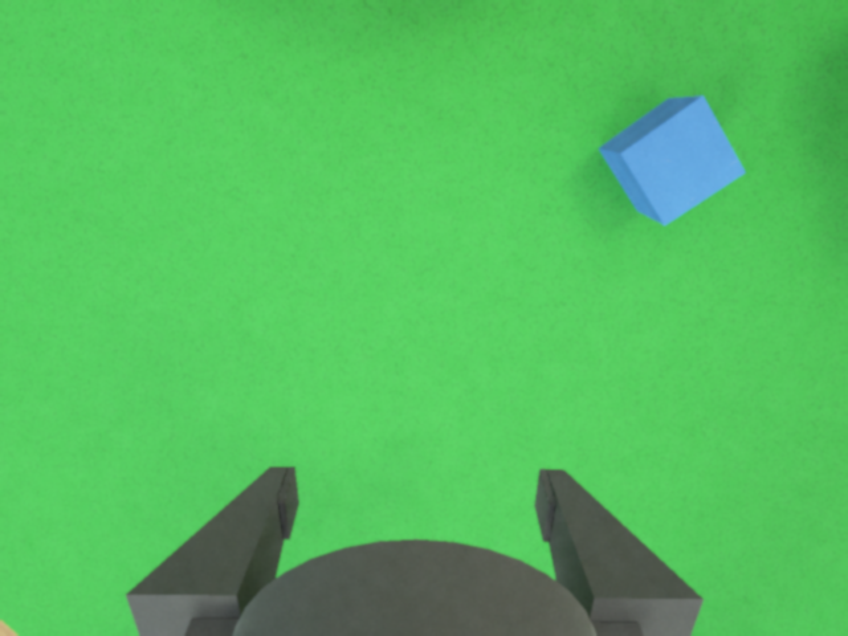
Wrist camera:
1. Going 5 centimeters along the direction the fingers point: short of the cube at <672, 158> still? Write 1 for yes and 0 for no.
1
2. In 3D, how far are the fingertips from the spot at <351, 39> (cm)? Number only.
17.0
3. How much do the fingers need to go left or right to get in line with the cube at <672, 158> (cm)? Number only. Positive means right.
9.1
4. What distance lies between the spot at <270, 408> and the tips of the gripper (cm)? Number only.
13.5
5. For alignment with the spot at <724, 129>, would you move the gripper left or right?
right
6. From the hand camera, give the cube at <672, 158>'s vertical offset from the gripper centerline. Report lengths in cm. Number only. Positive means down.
-8.0
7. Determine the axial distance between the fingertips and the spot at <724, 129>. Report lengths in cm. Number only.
11.0
